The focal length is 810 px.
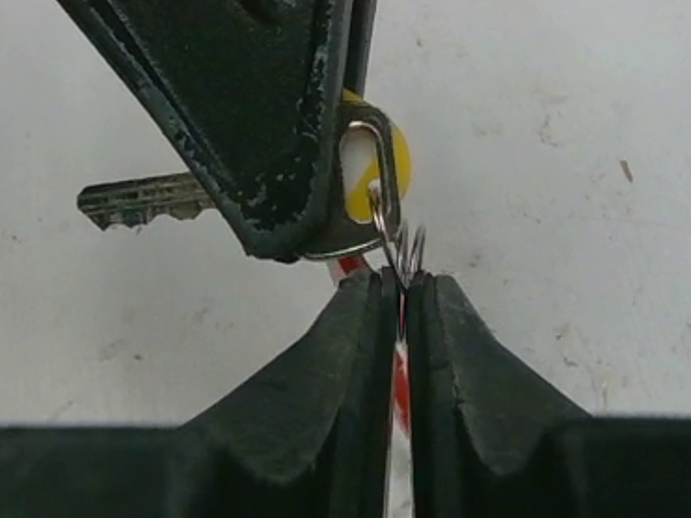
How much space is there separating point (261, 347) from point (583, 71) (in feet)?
0.689

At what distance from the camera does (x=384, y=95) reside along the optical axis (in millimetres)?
395

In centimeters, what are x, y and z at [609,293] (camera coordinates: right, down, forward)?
(11.4, 1.5, 34.1)

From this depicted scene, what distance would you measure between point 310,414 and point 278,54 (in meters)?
0.060

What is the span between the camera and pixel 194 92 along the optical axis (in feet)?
0.399

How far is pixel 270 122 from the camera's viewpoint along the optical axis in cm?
12.1

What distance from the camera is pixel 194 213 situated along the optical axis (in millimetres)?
132

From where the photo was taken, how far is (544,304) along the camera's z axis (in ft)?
1.116

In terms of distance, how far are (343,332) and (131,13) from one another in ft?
0.188

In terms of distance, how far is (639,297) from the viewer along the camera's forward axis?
339 mm

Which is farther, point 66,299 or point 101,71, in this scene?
point 101,71

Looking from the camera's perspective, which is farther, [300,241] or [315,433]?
[300,241]

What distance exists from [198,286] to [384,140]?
0.785ft

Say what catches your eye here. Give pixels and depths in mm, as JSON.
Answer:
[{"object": "yellow tag", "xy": [403, 159], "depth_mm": 131}]

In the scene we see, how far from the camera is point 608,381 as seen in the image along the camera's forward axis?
0.323 m

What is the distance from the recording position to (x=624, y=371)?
324 millimetres

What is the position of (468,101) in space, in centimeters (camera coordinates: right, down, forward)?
(6.1, -7.8, 39.1)

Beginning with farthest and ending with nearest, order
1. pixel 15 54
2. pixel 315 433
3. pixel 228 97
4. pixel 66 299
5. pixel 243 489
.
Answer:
pixel 15 54
pixel 66 299
pixel 228 97
pixel 315 433
pixel 243 489
